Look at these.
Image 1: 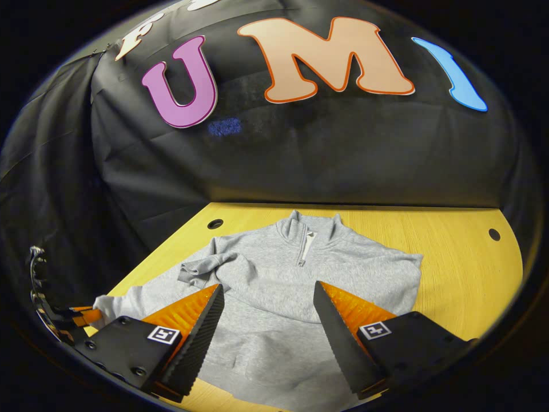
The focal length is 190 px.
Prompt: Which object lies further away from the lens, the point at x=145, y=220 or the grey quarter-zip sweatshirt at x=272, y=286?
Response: The point at x=145, y=220

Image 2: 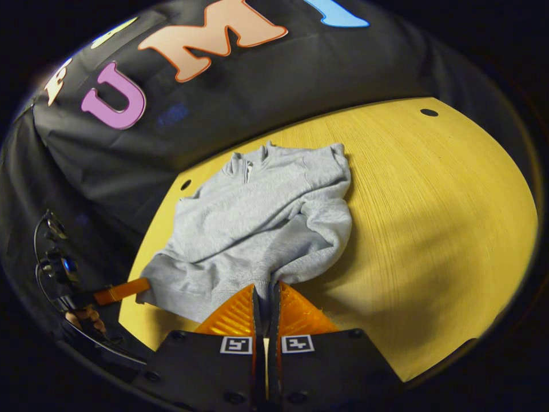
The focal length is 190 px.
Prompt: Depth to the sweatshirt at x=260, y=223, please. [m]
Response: 0.279 meters

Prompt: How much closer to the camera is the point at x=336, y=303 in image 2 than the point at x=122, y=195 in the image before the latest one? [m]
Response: 0.429 meters

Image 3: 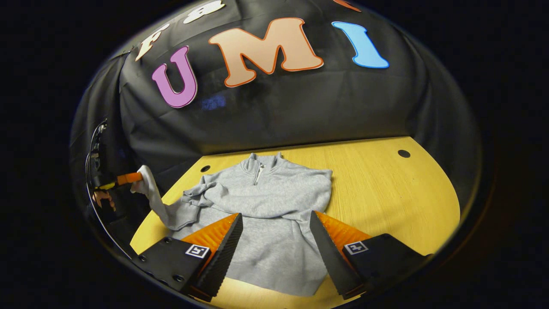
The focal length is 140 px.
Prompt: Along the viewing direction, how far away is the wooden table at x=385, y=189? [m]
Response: 0.270 meters

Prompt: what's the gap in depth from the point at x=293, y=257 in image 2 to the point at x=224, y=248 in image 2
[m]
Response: 0.120 meters

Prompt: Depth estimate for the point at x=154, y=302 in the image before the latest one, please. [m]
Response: 0.225 meters

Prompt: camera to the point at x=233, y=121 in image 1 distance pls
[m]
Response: 0.454 meters

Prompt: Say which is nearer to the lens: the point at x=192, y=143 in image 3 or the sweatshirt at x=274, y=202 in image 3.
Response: The sweatshirt at x=274, y=202 in image 3

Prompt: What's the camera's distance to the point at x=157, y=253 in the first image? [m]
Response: 0.493 meters

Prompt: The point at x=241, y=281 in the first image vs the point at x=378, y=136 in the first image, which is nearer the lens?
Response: The point at x=241, y=281 in the first image

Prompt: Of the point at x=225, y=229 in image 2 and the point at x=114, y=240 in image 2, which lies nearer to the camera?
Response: The point at x=225, y=229 in image 2

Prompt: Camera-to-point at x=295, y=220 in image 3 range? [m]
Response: 0.266 meters

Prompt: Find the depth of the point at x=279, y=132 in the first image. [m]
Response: 0.448 meters

